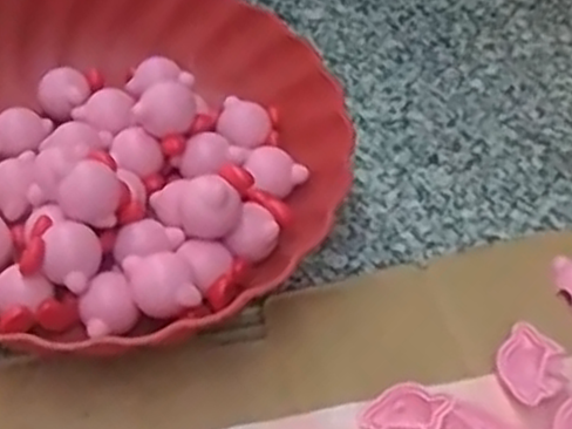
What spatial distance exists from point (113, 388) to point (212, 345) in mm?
51

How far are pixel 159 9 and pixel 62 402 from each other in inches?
9.29

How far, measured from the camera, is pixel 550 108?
0.516 m

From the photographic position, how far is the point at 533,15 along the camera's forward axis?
0.565 metres

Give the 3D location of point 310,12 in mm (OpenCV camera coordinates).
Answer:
(12, -126, 550)

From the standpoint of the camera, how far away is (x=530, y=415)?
379mm

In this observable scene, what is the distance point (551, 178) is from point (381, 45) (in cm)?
12.9

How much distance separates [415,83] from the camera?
0.518 m

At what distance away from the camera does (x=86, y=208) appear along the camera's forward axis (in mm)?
380

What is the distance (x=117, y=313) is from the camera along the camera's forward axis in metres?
0.373

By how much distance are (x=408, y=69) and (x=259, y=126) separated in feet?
0.387

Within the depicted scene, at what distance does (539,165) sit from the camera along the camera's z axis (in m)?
0.487

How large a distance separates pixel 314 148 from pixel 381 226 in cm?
5.3

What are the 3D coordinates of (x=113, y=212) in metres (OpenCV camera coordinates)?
(-0.080, -0.001, 0.385)

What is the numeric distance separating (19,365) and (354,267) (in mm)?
170

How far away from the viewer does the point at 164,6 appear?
48.5cm

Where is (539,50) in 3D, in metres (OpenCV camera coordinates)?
(0.146, -0.097, 0.546)

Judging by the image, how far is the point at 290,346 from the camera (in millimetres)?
400
